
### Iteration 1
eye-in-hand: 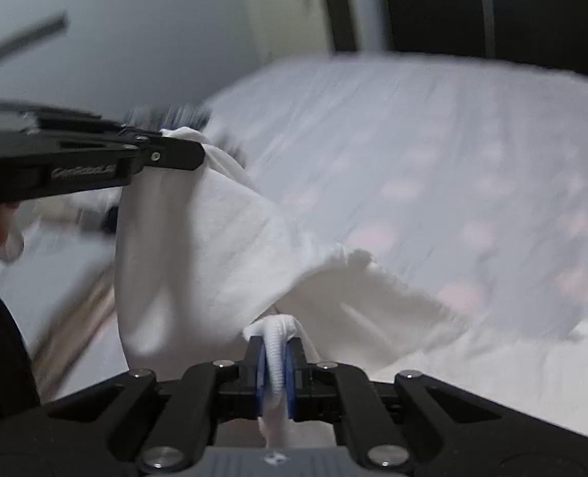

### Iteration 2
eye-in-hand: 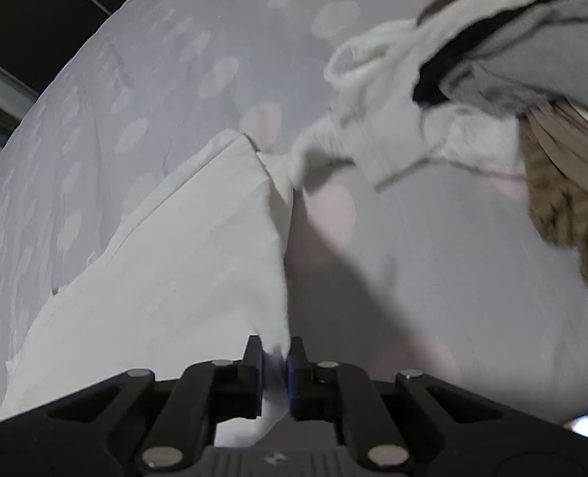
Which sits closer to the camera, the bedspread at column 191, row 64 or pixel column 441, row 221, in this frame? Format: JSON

{"estimate": "pixel column 441, row 221"}

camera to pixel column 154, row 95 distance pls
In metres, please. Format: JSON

{"estimate_m": 0.556}

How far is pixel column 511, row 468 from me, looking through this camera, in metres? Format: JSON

{"estimate_m": 0.047}

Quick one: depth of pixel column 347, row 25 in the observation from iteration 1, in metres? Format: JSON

{"estimate_m": 1.850}

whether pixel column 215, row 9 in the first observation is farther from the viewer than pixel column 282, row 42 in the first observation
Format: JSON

{"estimate": false}

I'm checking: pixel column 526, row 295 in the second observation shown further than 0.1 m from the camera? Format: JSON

{"estimate": true}

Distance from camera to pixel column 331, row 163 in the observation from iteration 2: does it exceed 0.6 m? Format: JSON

{"estimate": false}

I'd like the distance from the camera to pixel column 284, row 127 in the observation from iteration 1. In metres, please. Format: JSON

{"estimate_m": 0.927}

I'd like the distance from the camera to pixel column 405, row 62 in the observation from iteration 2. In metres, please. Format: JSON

{"estimate_m": 0.289}

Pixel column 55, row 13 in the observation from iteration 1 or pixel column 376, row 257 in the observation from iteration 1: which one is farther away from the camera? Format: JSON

{"estimate": "pixel column 55, row 13 in the observation from iteration 1"}

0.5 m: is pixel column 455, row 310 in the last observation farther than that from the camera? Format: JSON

{"estimate": false}

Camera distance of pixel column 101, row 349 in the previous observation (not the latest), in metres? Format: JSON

{"estimate_m": 0.475}

